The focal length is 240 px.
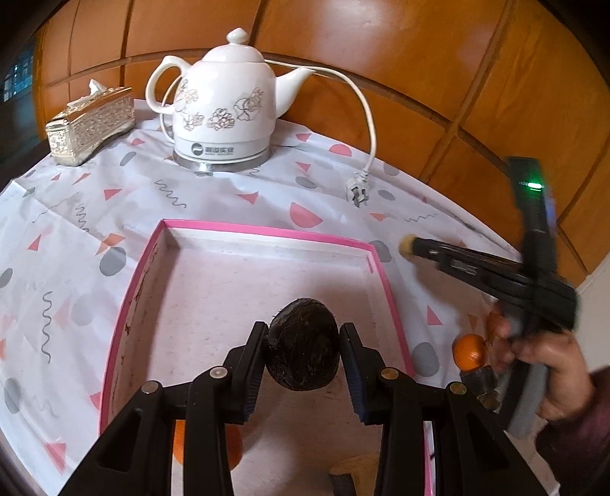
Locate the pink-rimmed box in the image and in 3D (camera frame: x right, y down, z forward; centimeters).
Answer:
[267, 231], at (-2.9, -2.8, 18.9)

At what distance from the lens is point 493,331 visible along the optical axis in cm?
22.7

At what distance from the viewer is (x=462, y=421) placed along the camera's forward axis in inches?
1.86

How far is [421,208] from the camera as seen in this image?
1.155 feet

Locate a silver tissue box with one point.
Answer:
[90,124]

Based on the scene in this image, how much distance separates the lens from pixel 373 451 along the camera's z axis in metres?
0.12

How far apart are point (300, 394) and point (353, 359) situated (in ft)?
0.23

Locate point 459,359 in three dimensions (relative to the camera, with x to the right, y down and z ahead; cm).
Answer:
(15.6, 9.2, 18.0)

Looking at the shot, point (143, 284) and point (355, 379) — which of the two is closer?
point (355, 379)

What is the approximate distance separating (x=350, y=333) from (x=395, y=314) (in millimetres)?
78

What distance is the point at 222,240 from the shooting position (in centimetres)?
18.6

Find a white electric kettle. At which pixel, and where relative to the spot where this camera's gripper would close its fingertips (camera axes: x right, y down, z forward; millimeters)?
(225,111), offset (-88, -212, 86)

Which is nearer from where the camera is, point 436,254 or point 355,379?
point 355,379

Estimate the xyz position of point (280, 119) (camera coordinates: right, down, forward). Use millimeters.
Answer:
(-39, -260, 359)

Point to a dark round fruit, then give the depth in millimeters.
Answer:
(303, 348), 101 millimeters

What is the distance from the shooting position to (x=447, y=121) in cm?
29.6

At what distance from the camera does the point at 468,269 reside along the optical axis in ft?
0.42

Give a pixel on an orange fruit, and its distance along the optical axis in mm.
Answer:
(234, 447), 86 mm

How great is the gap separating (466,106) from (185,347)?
504 mm

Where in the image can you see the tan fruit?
(406,244)

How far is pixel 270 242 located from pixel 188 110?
20.1cm

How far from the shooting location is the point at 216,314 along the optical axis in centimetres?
15.9
